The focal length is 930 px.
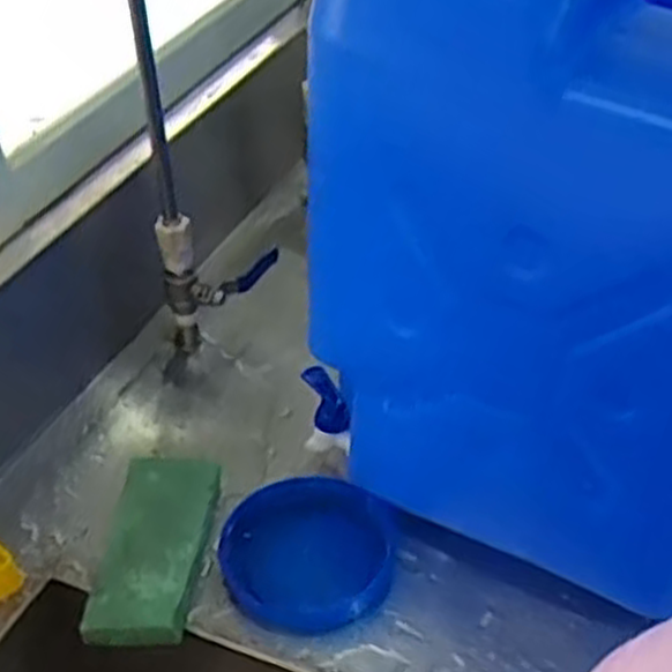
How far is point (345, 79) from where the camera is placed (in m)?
0.519

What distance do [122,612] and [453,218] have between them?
33.8 centimetres

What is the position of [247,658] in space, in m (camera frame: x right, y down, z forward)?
(-0.060, 0.221, 0.623)

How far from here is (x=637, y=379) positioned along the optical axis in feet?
1.645

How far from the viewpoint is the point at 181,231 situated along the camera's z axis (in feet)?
2.522

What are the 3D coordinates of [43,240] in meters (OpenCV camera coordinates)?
(-0.221, -0.070, 0.735)

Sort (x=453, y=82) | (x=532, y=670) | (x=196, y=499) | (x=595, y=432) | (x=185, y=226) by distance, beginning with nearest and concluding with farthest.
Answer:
(x=453, y=82), (x=595, y=432), (x=532, y=670), (x=196, y=499), (x=185, y=226)

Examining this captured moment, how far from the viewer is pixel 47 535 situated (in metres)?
0.681

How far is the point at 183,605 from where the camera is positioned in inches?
24.87

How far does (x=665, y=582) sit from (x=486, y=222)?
280 millimetres

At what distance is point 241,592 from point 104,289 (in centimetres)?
28.7

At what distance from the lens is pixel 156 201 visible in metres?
0.760

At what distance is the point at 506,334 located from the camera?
52.5 cm

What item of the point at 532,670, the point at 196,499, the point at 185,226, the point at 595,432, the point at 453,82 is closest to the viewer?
the point at 453,82

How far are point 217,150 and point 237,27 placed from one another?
0.123 m

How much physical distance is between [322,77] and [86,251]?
31.0 cm

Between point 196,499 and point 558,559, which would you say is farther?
point 196,499

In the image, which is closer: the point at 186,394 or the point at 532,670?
the point at 532,670

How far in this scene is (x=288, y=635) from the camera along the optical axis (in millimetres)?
623

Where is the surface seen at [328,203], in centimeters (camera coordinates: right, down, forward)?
(-0.4, -7.8, 56.8)

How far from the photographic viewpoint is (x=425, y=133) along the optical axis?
505 millimetres

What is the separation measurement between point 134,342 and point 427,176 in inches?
15.44

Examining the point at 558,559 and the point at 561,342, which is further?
the point at 558,559
